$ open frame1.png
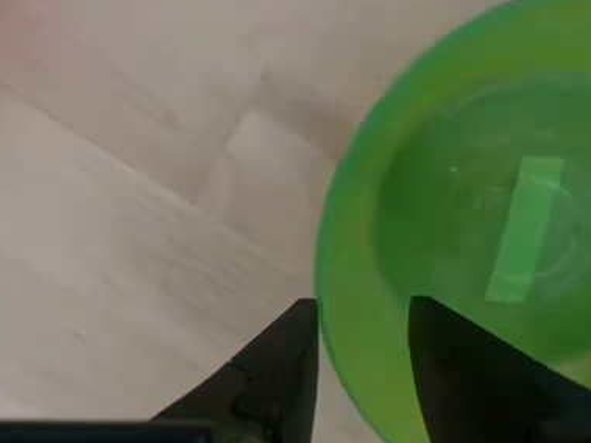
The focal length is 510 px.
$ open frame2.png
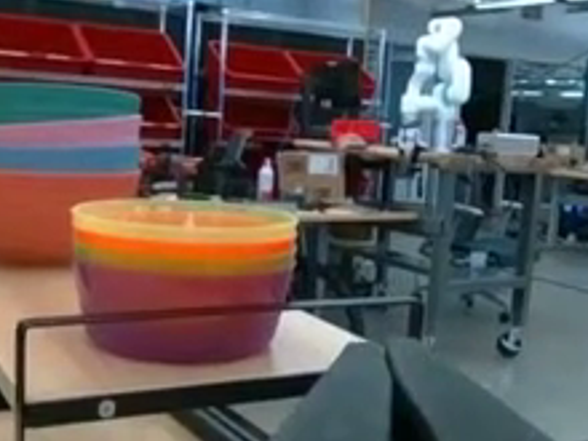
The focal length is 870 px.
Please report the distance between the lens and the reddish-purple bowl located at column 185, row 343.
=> 0.403 m, roughly.
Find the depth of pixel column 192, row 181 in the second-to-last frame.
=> Maybe 0.151 m.
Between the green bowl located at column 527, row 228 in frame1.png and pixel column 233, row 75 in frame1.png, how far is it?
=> It's about 0.093 m.
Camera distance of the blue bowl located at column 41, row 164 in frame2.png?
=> Looks like 0.569 m.
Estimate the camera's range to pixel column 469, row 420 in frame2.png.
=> Depth: 0.081 m.
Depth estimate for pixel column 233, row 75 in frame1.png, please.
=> Maybe 0.143 m.
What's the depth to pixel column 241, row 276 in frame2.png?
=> Its depth is about 0.400 m.
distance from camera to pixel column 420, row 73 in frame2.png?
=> Around 3.670 m.
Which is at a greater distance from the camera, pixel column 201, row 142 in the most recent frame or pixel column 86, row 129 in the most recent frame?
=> The more distant is pixel column 201, row 142 in the most recent frame.
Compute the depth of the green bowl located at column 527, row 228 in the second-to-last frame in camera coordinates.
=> I'd estimate 0.140 m.
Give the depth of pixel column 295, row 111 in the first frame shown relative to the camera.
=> I'd estimate 0.143 m.
